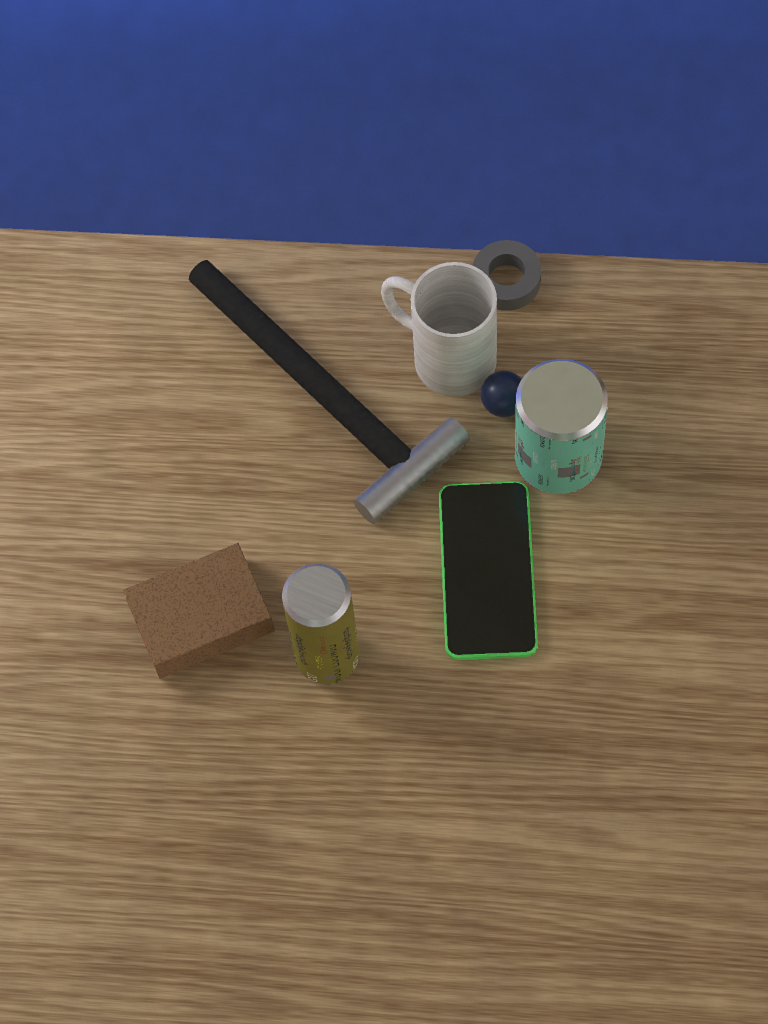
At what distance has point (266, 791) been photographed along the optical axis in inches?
73.14

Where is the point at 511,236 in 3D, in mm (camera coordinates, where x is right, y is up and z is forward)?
(140, 302, 2549)

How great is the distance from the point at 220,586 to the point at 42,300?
0.338 meters

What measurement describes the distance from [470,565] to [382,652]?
10.3 centimetres

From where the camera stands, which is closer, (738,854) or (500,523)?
(738,854)

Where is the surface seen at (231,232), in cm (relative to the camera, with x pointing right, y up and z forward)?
(-17.0, 31.1, 258.8)

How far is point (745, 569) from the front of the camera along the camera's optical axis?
1920 millimetres

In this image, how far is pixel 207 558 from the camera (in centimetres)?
191.0

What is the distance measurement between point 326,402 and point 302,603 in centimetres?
25.8

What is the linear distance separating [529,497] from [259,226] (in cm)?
73.4

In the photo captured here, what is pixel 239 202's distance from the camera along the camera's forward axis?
2.529 m

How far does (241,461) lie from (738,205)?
0.742 metres

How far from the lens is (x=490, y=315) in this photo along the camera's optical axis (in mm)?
1909

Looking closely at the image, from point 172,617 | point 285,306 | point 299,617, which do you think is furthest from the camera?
point 285,306

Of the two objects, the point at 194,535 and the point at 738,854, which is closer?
the point at 738,854

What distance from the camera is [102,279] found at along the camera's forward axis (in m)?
2.061

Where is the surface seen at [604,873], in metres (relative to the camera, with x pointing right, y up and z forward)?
(0.172, -0.283, 1.818)

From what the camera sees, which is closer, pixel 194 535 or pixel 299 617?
pixel 299 617

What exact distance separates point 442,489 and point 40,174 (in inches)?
30.61

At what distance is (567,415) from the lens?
1863 millimetres

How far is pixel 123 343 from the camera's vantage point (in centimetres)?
203.4

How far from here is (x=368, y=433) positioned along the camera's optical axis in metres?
1.960

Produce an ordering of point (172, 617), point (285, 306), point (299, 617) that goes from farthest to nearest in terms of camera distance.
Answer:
point (285, 306) > point (172, 617) > point (299, 617)
